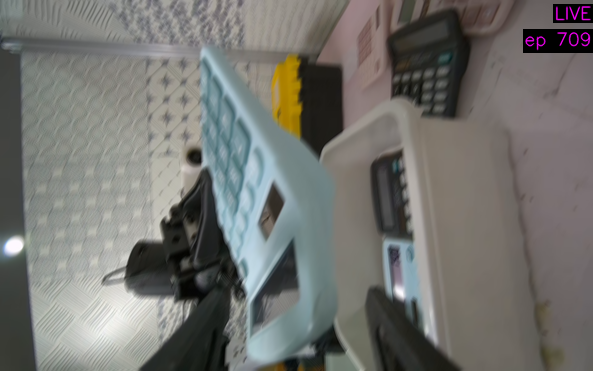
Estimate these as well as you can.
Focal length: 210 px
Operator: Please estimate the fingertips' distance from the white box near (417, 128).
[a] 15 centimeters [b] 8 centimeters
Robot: [a]
